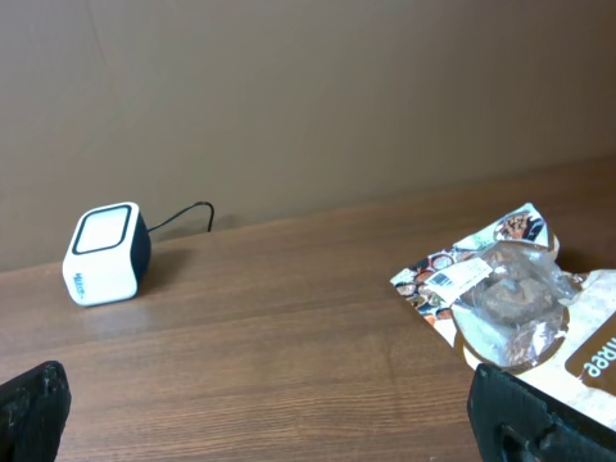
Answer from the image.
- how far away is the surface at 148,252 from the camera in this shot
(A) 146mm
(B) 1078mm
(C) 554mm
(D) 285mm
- C
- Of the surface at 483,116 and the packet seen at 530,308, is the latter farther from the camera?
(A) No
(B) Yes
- A
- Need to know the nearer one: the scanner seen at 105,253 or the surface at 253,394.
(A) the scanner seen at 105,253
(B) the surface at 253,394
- B
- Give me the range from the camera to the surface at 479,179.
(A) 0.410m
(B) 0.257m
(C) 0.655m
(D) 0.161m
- C
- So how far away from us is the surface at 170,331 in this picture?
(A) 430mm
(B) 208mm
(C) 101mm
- A
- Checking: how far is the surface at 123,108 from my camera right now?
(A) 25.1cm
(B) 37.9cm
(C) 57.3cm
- C
